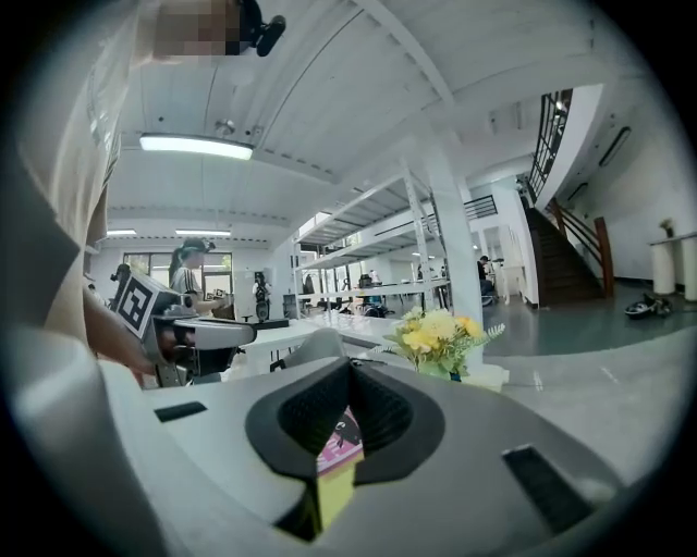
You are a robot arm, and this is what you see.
Looking through the camera, the flowers at <438, 330> is about 0.9 ft away.
The direct distance between the flowers at <438, 330> and the spot at pixel <304, 361> works out to 3.6 ft.
For the spot at pixel <330, 151> versus the spot at pixel <235, 221>, the deeper object is the spot at pixel <235, 221>.
The depth of the spot at pixel <376, 150> is 6.0 ft.
The camera is separated from the spot at pixel <203, 285> by 13.7 ft.
Looking through the camera, the spot at pixel <393, 205> is about 5.4 ft away.
The range from the camera to the spot at pixel <304, 361> is 3.6 ft.
